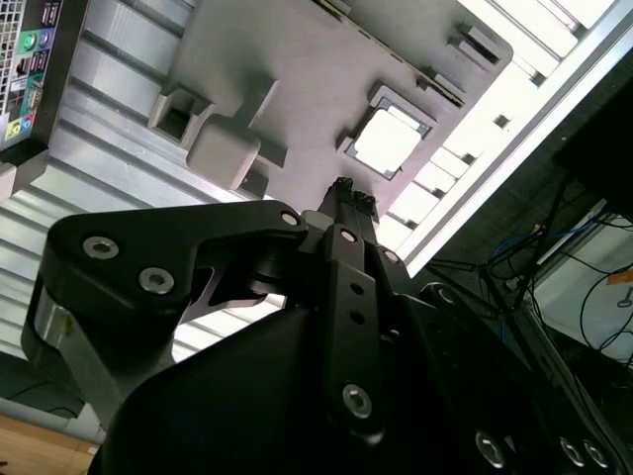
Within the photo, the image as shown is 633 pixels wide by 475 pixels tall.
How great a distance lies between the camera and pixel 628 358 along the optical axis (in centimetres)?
150.6

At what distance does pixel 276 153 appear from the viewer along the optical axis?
0.32 m

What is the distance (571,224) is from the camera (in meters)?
1.29

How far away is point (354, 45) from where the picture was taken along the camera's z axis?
291 millimetres

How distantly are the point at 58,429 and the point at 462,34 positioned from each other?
3.383ft

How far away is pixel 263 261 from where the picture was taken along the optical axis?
110 millimetres

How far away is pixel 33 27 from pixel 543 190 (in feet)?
4.57

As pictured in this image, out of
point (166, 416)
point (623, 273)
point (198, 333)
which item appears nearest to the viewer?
point (166, 416)

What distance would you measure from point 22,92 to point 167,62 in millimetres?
104

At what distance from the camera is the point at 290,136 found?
0.33 metres

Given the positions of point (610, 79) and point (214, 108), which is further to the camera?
point (610, 79)

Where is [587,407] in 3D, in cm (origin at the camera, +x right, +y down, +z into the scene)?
(71.1, 44.6, 101.0)

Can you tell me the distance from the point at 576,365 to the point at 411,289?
1.89 meters

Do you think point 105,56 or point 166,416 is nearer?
point 166,416

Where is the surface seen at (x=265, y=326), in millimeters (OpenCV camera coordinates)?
(-10, 19, 81)

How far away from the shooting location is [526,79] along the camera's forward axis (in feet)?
1.01

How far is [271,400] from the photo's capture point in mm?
65

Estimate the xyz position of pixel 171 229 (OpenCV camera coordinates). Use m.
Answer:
(-0.032, -0.001, 0.089)

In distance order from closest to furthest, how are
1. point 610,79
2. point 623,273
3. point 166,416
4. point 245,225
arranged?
1. point 166,416
2. point 245,225
3. point 610,79
4. point 623,273

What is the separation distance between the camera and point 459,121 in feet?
1.05

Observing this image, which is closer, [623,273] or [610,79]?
[610,79]

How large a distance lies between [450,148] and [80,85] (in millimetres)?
313

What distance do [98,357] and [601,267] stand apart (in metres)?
1.54
